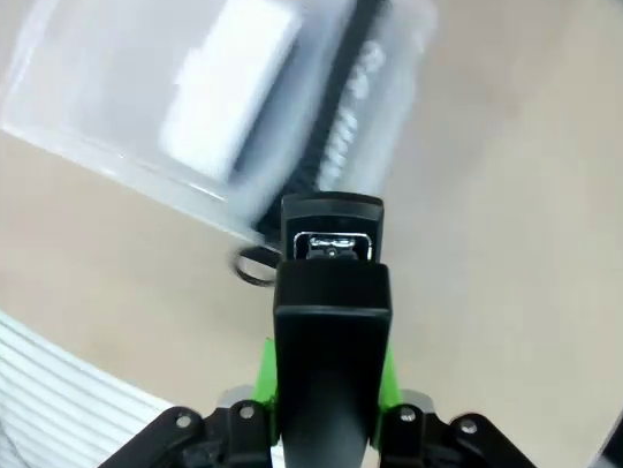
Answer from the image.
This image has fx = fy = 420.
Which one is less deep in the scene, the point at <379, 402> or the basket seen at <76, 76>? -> The point at <379, 402>.
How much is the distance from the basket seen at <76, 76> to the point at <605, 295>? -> ~52.0 cm
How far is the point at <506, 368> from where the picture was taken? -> Depth: 34.6 cm.
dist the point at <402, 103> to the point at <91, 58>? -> Somewhere around 26.2 cm.
